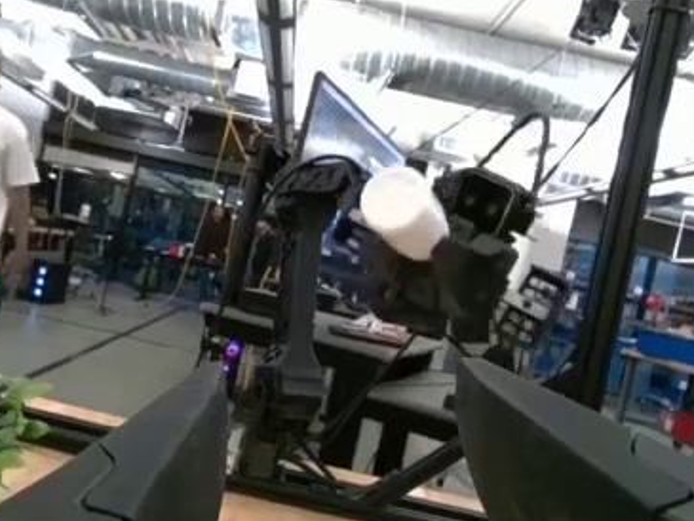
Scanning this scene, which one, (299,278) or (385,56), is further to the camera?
(385,56)

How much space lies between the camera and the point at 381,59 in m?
4.540

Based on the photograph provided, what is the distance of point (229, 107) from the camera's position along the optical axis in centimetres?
549.3

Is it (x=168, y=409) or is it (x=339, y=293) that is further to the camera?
(x=339, y=293)

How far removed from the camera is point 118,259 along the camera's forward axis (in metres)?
5.770

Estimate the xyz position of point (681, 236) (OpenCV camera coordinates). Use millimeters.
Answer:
(2854, -201, 5615)

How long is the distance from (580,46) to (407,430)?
13.395ft

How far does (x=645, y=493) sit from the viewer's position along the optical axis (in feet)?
0.207

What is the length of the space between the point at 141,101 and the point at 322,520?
5.591 metres

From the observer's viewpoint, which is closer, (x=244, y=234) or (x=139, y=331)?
(x=244, y=234)

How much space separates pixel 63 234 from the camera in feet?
18.625

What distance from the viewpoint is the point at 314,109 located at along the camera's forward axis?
4.249 feet

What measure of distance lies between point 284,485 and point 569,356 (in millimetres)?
390

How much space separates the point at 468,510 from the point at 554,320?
1.602ft

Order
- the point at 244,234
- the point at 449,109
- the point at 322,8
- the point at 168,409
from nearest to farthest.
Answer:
the point at 168,409 < the point at 244,234 < the point at 322,8 < the point at 449,109

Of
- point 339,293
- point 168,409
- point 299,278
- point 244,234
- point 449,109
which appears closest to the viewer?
point 168,409

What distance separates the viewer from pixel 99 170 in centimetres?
569.2

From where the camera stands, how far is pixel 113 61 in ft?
17.933

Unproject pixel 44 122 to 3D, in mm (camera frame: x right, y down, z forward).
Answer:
(-2856, -1304, 5544)

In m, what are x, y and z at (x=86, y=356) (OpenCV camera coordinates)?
(-2.093, 0.770, 4.723)

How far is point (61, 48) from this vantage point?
213.53 inches

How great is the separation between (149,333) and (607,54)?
14.525 feet

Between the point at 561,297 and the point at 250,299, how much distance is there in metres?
1.003
